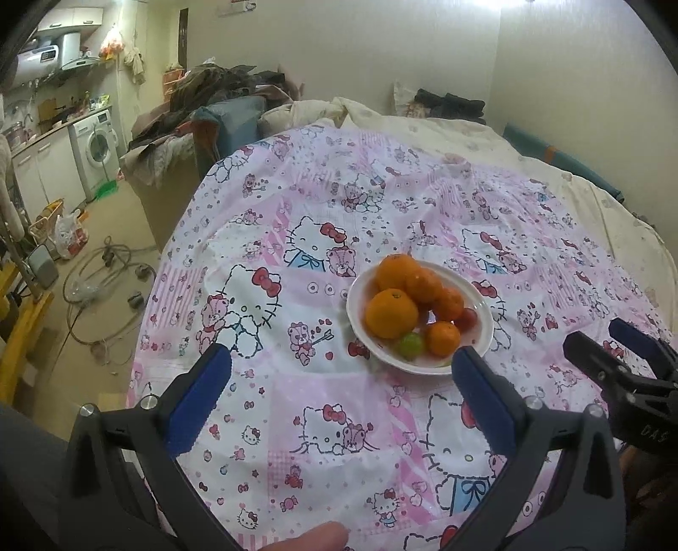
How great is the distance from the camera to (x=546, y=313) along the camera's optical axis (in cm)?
33.0

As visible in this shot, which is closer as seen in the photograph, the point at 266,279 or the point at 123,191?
the point at 266,279

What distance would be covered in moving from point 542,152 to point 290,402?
1557 mm

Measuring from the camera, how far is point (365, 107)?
940mm

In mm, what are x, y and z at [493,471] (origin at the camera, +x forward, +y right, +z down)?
(170, 153, 200)

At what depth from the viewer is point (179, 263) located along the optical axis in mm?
349

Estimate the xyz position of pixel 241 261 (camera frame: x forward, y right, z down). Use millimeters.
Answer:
(341, -136, -14)

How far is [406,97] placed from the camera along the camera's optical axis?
4.390 feet

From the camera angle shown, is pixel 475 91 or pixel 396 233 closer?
pixel 396 233

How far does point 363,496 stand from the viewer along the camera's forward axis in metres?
0.162

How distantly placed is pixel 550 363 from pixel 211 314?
0.468 metres

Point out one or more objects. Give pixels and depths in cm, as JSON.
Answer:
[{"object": "small red fruit", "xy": [467, 318], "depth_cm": 30.8}, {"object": "green fruit", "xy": [410, 343], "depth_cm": 27.8}, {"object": "Hello Kitty cloth", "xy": [263, 305], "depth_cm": 29.9}]

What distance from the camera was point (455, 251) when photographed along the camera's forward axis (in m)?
0.453

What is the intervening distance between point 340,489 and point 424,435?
99 millimetres

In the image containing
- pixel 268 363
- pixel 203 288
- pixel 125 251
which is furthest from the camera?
pixel 125 251

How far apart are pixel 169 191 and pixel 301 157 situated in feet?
1.457

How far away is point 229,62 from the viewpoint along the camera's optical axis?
1.031 metres

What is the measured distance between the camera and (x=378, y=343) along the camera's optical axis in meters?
0.294
